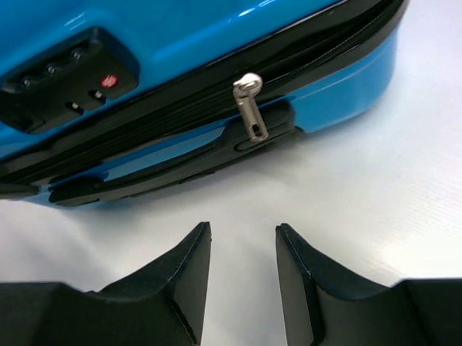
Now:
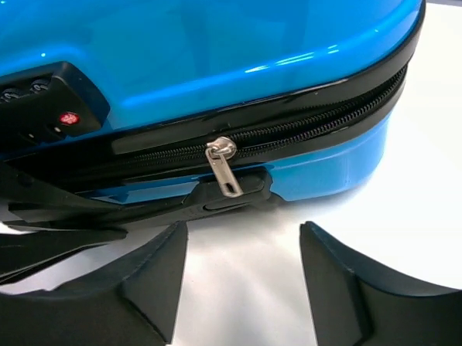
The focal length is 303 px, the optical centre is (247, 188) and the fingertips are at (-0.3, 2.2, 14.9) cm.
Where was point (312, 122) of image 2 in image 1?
[326, 44]
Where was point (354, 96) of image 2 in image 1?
[363, 10]
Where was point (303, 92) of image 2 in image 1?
[316, 15]
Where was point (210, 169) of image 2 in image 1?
[237, 110]
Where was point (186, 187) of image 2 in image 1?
[217, 133]
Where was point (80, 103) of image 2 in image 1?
[117, 63]
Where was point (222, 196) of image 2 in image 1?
[249, 139]
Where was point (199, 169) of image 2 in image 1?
[227, 113]
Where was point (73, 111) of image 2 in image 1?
[111, 73]
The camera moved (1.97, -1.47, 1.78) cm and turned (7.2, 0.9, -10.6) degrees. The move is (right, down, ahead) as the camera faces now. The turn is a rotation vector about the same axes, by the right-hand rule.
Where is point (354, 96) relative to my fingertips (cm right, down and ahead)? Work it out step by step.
Same point in image 1: (363, 10)
Lens distortion: small, but the parallax is too slight for a reliable depth
Depth ≈ 14.6 cm
Right of the camera = (x - centre x) * depth / focal length = (354 - 247) * 14.6 / 303 = 5.2 cm
Down from the camera = (y - centre y) * depth / focal length = (96 - 188) * 14.6 / 303 = -4.4 cm
Offset = (right, down, depth) - fingertips = (5.2, -4.4, 14.6) - (-0.3, 2.2, 14.9) = (5.5, -6.6, -0.3) cm
Between the fingers? no
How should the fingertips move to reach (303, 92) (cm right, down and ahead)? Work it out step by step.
Same point in image 1: (316, 15)
Lens distortion: small
Corrected for the turn = (316, 15) rotated by (-7.2, -0.9, 10.6) degrees = (333, 77)
Parallax in x = 333 - 303 = 30 px
Pixels from centre = 333 - 247 = 86 px
Depth = (focal length * move right - pixels from centre * move ahead) / parallax = (303 * 1.97 - 86 * 1.78) / 30 = (596.91 - 153.08) / 30 = 443.83 / 30 = 14.8 cm
Right of the camera = (x - centre x) * depth / focal length = (303 - 247) * 14.8 / 303 = 2.7 cm
Down from the camera = (y - centre y) * depth / focal length = (92 - 188) * 14.8 / 303 = -4.7 cm
Offset = (right, down, depth) - fingertips = (2.7, -4.7, 14.8) - (-0.3, 2.2, 14.9) = (3.0, -6.9, -0.1) cm
Between the fingers? no
